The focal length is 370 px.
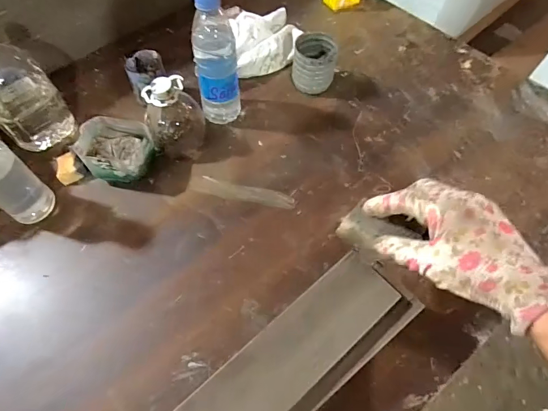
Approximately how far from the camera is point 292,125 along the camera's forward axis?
2.010 feet

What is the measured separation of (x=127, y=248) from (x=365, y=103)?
447 mm

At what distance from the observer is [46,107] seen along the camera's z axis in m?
0.56

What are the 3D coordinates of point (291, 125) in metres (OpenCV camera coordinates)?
(0.027, -0.133, 0.612)

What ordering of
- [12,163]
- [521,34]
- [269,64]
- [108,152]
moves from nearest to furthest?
[12,163], [108,152], [269,64], [521,34]

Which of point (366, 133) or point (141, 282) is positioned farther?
point (366, 133)

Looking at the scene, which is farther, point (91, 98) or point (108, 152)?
point (91, 98)

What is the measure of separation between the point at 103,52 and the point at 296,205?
0.49 meters

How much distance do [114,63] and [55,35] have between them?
0.11 metres

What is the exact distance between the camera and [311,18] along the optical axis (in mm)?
736

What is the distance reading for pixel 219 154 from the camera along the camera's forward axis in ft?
1.90

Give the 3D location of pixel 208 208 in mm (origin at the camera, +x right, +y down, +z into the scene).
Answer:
(-98, 3, 534)

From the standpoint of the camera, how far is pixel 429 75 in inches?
25.96

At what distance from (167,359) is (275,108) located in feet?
1.38

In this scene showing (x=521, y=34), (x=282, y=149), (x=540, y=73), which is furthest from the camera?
(x=521, y=34)

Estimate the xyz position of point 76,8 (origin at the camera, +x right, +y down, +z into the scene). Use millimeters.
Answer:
(-354, -353, 614)

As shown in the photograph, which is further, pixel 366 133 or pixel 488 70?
pixel 488 70

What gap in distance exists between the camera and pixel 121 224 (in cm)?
51.6

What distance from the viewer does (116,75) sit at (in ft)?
2.26

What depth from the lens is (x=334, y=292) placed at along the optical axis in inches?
14.43

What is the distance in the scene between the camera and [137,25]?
2.349ft

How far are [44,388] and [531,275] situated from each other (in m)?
0.50

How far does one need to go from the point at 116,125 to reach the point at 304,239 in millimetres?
327
